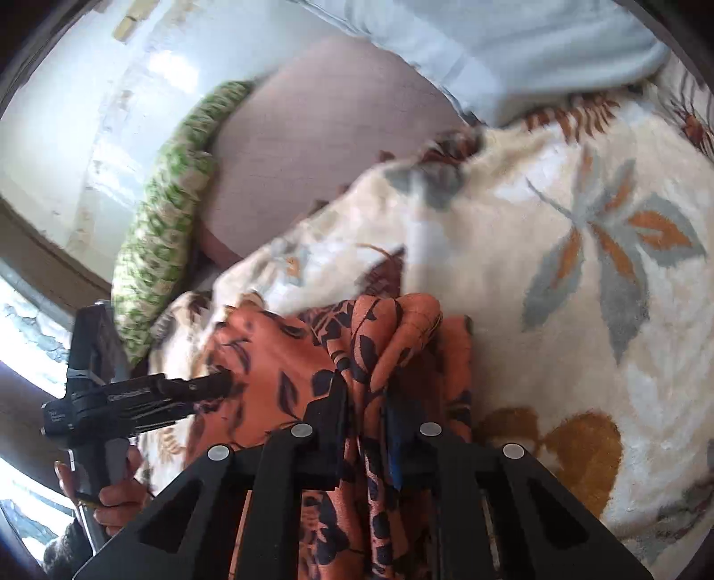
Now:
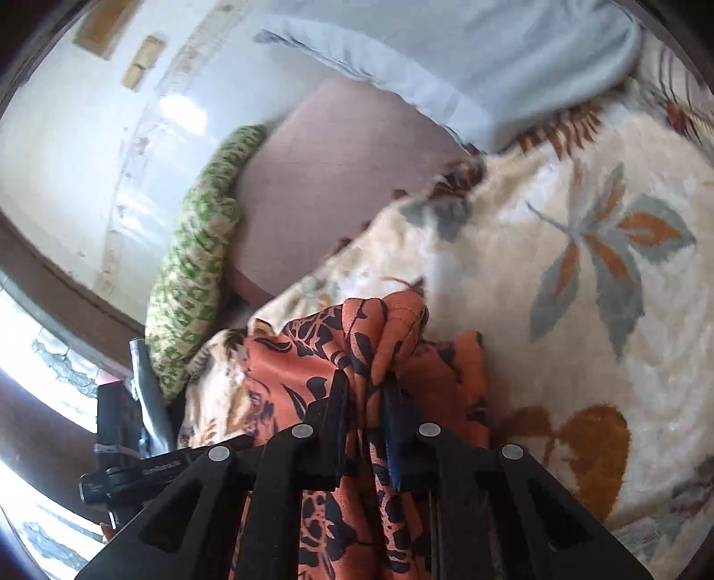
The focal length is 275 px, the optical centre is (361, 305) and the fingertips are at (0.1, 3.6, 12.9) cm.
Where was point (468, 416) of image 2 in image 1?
[450, 413]
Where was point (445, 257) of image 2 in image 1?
[431, 228]
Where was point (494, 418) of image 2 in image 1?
[477, 416]
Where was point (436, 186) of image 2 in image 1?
[427, 152]
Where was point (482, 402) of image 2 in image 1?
[466, 398]
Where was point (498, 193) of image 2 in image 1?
[496, 167]
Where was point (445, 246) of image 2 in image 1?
[432, 216]
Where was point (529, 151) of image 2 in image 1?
[535, 129]
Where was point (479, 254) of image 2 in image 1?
[470, 229]
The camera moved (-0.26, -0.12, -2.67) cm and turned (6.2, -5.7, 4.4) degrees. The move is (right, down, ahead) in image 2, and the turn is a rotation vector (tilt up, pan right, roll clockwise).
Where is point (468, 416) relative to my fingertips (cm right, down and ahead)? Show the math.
In image 1: (450, 413)
Lens distortion: too large to triangulate
Depth by eye ≈ 12.9 cm
Right of the camera ≈ 5.7 cm
Down from the camera ≈ 5.9 cm
Offset = (right, down, depth) − fingertips = (5.7, 5.9, 12.9) − (0.1, 3.6, 12.9) = (5.6, 2.3, 0.0) cm
If I closed now, would that point be between the fingertips? no
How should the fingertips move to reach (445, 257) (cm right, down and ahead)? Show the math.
In image 1: (431, 228)
Lens distortion: small
With the camera's turn undone = (431, 228) rotated by (-6.2, 5.7, -4.4) degrees = (454, 251)
Disparity in x = 454 − 445 = 9 px, too small to triangulate
Depth by eye ≈ 22.2 cm
Right of the camera ≈ 7.1 cm
Down from the camera ≈ -4.1 cm
Offset = (right, down, depth) − fingertips = (7.1, -4.1, 22.2) − (0.1, 3.6, 12.9) = (7.0, -7.7, 9.3) cm
If I closed now, would that point be between the fingertips? no
